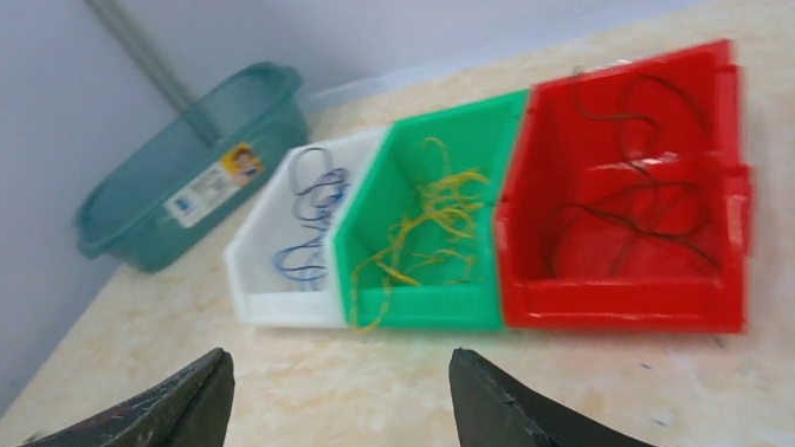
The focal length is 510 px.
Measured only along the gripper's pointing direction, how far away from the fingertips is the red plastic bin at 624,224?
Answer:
0.177 m ahead.
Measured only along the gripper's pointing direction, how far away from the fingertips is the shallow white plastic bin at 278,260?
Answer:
0.247 m ahead.
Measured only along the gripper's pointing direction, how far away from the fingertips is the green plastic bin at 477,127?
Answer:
0.276 m ahead.
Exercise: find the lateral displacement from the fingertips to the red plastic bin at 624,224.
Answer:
0.187 m right, more or less.
